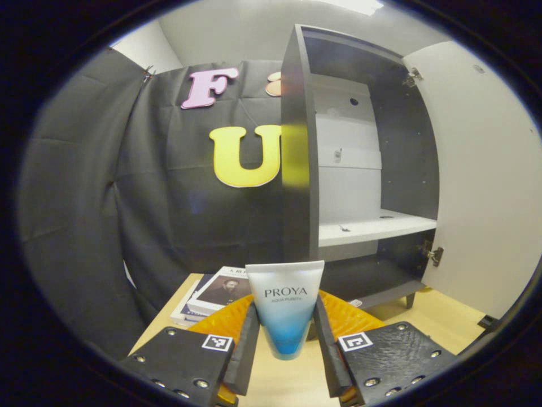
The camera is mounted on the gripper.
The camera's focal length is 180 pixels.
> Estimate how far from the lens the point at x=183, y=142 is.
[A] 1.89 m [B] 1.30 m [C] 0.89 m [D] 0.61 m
D
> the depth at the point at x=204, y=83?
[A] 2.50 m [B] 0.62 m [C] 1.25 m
B
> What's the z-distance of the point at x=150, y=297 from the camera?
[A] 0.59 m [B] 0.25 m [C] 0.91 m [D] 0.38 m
A
